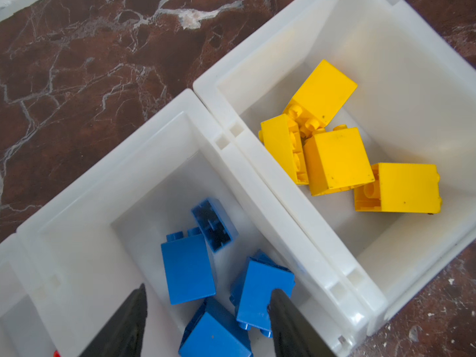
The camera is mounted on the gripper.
(1) Based on the image, should the gripper go right or left to line up with the blue brick at (186, 255)?
A. right
B. left
Solution: B.
(2) If we drive the gripper forward 7 cm, do the fingertips go past the point where they'd be even with the blue brick at (186, 255)?
A. Yes
B. No
Solution: A.
(3) Is the straight-line distance from the robot's fingertips to the blue lego at (216, 226) more than 3 cm?
A. Yes
B. No
Solution: A.
